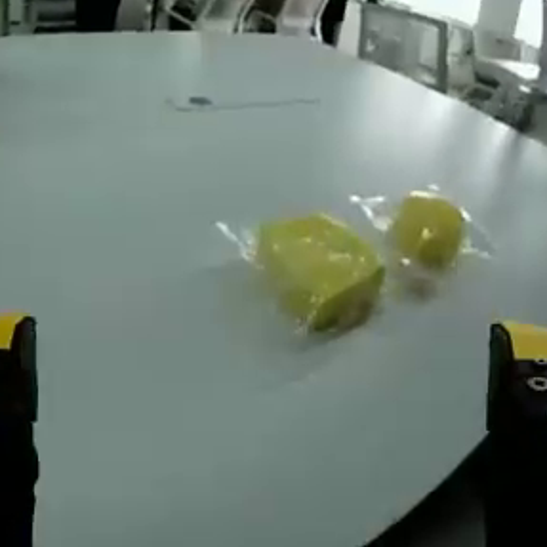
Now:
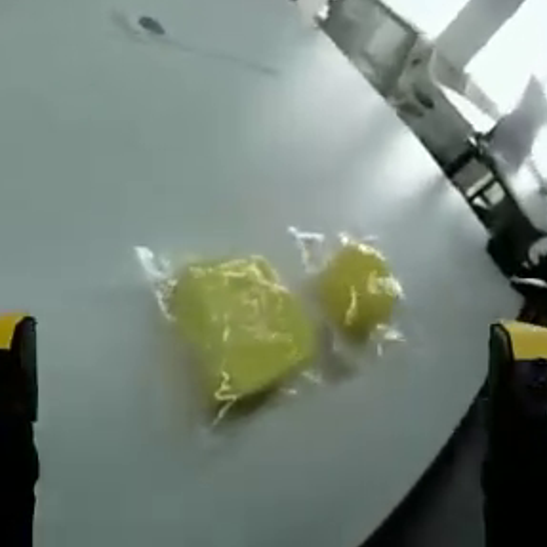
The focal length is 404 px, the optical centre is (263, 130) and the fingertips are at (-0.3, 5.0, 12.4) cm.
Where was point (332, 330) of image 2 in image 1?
[411, 263]
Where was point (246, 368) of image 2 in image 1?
[324, 279]
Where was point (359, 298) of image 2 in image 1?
[430, 232]
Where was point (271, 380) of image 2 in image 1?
[348, 286]
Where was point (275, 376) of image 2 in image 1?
[351, 283]
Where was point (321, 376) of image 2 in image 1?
[410, 298]
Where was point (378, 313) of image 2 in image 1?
[450, 239]
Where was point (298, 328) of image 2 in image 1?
[365, 249]
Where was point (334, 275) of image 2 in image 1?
[402, 223]
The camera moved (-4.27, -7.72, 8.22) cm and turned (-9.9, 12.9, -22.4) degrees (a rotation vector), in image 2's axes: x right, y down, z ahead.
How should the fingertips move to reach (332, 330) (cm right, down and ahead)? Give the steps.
Same point in image 1: (411, 263)
Lens distortion: noticeable, but triangulation still works here
Corrected for the turn = (411, 263) rotated by (9.9, -12.9, 22.4) degrees = (269, 212)
Shift in y = 212 − 330 = -118 px
Pixels from centre = 212 − 130 = 82 px
Depth = (focal length × move down − pixels from centre × move ahead) / shift = (404 × (-7.72) − 82 × 8.22) / (-118) = (-3118.88 − 674.04) / (-118) = -3792.92 / (-118) = 32.1 cm
Right of the camera ≈ 6.1 cm
Down from the camera ≈ 17.6 cm
From the fingertips = (right, down, depth) − fingertips = (6.1, 17.6, 32.1) − (-0.3, 5.0, 12.4) = (6.4, 12.6, 19.7) cm
If I closed now, would that point be between the fingertips? no
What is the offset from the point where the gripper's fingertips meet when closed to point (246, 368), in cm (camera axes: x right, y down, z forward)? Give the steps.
Same point in image 1: (324, 279)
Lens distortion: too large to triangulate
Estimated depth ≈ 19.9 cm
Right of the camera ≈ -0.9 cm
Down from the camera ≈ 13.4 cm
From the fingertips = (right, down, depth) − fingertips = (-0.9, 13.4, 19.9) − (-0.3, 5.0, 12.4) = (-0.6, 8.4, 7.5) cm
If I closed now, would that point be between the fingertips? no
